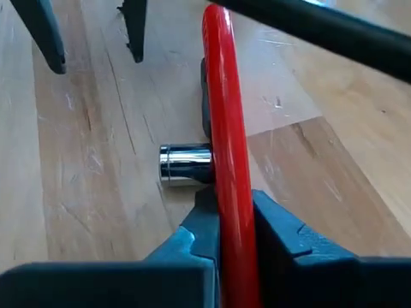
distance camera the red handle near column 228, row 193
Reply in plain English. -> 8.1 centimeters, roughly.
Range to the spot at pixel column 249, row 146? Reply in plain English. -> Close to 11.2 centimeters.
Checking: how far is the spot at pixel column 402, row 164 from my camera right now? Reply in plain English. -> About 11.3 centimeters from the camera.
Does the spot at pixel column 182, row 225 lie beyond 4.5 centimeters of the camera? Reply YES or NO. -> YES
Give me the range from the camera to the spot at pixel column 79, row 67. Reply in plain English. -> The spot at pixel column 79, row 67 sits about 12.7 centimeters away.
Say which is nearer to the lens: the spot at pixel column 374, row 287 or the spot at pixel column 276, row 218. Reply in plain English. -> The spot at pixel column 374, row 287, I think.
